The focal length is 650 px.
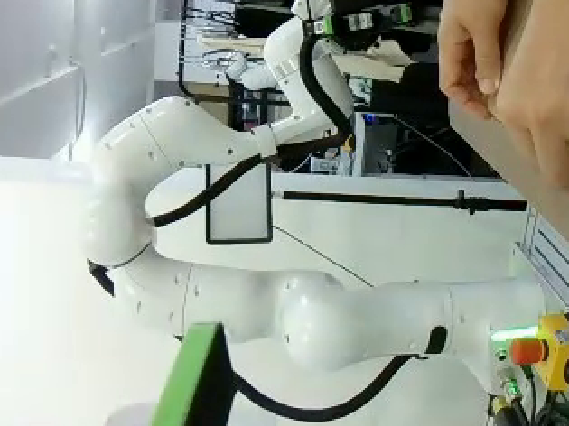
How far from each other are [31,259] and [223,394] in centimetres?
172.1

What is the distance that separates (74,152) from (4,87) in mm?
1209

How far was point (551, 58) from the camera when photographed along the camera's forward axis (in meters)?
0.31

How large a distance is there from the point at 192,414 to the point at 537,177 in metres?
0.63

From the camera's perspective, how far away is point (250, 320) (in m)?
0.96

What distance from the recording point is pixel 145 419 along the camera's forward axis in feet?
0.38

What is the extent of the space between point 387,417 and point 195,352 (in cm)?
144.6

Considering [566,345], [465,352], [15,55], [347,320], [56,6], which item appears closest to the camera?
[566,345]

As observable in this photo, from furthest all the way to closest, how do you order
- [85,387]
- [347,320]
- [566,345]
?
[85,387]
[347,320]
[566,345]

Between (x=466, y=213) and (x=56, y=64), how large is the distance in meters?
3.36

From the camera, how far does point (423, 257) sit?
1263 mm

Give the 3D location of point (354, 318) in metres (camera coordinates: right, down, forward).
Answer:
(0.092, 0.143, 0.870)

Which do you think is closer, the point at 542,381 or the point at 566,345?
the point at 566,345

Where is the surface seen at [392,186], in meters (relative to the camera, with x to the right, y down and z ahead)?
(0.220, -0.053, 1.323)

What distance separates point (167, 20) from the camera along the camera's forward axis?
6427mm

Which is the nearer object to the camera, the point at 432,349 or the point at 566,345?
the point at 566,345

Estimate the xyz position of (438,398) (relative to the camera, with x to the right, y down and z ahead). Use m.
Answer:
(0.345, 0.438, 1.461)

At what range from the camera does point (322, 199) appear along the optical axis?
48.84 inches

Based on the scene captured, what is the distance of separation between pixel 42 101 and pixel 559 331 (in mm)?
3549

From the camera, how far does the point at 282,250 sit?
4.093 feet

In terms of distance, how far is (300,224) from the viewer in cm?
124.4

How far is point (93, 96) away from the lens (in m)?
4.68

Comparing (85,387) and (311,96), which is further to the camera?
(85,387)
